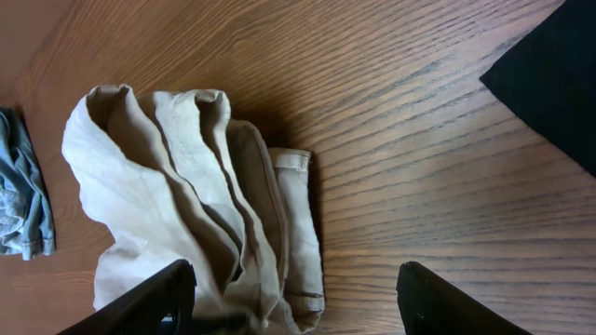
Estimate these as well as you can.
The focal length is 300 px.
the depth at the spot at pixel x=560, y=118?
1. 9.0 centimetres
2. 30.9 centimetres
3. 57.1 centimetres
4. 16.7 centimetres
4

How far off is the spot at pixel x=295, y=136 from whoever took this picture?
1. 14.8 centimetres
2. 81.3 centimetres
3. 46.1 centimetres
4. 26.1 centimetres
4

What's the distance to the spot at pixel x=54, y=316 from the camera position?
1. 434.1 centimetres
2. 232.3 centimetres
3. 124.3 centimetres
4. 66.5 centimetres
4

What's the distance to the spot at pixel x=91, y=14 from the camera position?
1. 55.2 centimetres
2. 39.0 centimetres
2

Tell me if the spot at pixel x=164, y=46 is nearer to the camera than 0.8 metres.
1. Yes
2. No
1

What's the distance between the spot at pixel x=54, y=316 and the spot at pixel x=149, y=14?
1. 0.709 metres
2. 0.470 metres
1

